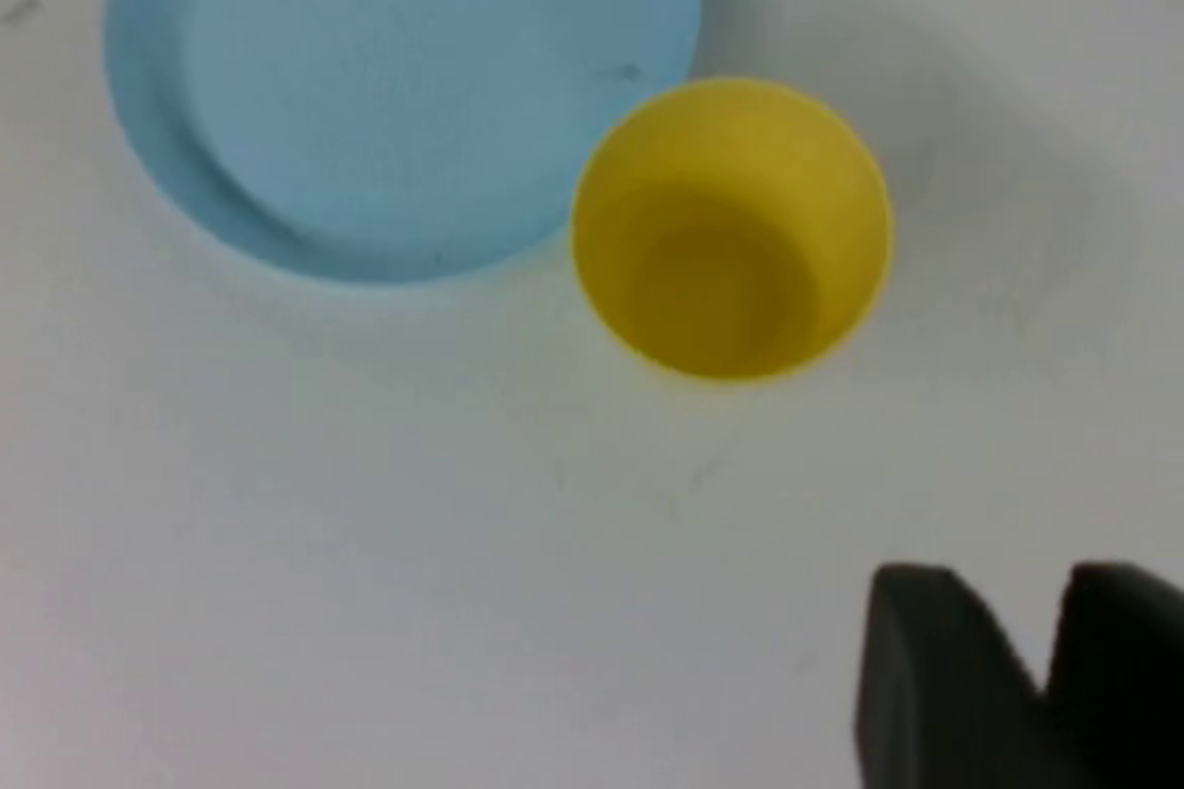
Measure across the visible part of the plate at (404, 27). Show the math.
True span: about 18.8 cm
Edge pixels: (104, 39), (696, 39)
Span in pixels = 696 - 104 = 592 px
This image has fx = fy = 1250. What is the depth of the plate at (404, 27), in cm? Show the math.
Distance = focal length * true span / span in pixels = 1250 * 18.8 / 592 = 39.7 cm
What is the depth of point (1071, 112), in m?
0.394
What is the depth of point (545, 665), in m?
0.371
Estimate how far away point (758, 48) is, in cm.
40.5
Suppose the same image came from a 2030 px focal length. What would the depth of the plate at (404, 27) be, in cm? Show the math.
Distance = focal length * true span / span in pixels = 2030 * 18.8 / 592 = 64.5 cm
